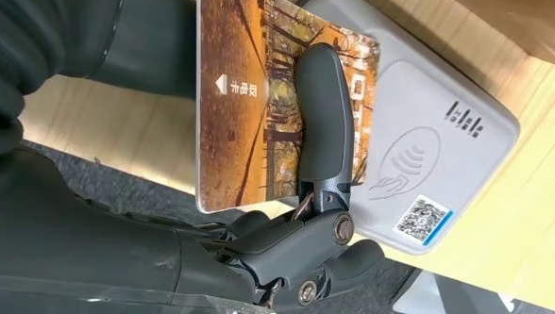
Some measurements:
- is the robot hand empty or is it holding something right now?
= it's holding a card between its fingers.
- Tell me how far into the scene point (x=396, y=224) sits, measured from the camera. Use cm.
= 22.3
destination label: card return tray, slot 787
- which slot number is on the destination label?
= slot 787
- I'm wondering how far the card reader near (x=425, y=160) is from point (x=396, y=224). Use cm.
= 3.9
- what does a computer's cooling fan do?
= it moves air through the machine so the parts don't overheat.
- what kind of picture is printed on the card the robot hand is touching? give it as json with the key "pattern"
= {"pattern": "autumn trees"}
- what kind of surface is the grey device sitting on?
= it's on a light wood-look surface.
